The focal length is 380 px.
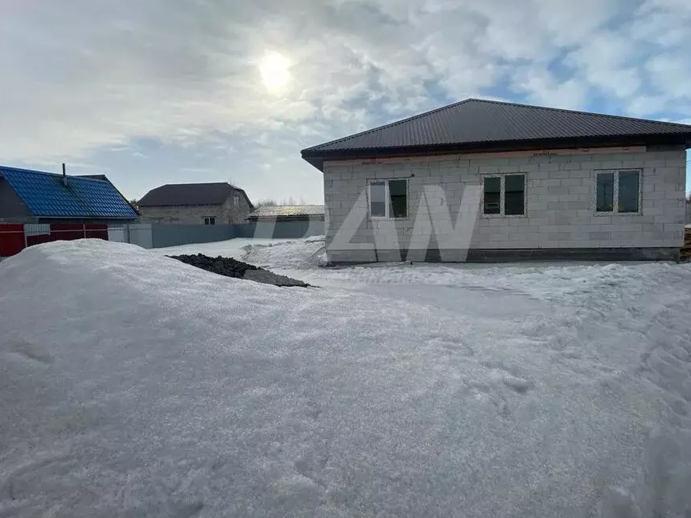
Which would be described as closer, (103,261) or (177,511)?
(177,511)

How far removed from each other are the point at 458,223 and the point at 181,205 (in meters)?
32.6

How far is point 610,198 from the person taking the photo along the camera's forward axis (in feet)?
31.5

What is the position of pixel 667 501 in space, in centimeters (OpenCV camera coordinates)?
(173, 129, 203)

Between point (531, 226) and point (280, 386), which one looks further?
point (531, 226)

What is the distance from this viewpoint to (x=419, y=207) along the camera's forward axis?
406 inches

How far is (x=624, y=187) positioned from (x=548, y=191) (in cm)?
191

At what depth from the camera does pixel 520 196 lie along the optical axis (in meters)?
9.94

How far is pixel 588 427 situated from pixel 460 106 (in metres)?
13.0

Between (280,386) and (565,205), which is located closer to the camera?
(280,386)

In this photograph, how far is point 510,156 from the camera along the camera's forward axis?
9786 millimetres

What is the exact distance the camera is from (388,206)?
1060 cm

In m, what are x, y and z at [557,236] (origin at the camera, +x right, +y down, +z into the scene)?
(5.61, -0.62, 9.79)

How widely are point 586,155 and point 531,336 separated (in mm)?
7918

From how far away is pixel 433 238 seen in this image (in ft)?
33.9

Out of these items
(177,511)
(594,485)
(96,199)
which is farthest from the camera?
(96,199)

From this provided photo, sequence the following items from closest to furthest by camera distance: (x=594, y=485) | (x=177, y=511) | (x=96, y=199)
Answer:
(x=177, y=511) → (x=594, y=485) → (x=96, y=199)

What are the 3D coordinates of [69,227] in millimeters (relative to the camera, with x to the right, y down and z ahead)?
(-11909, -1411, 16784)

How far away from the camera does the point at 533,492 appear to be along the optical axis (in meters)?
1.96

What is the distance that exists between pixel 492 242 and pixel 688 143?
5300 millimetres

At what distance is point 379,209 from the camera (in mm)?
10667

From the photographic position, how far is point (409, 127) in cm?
1183

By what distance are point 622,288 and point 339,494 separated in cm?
634
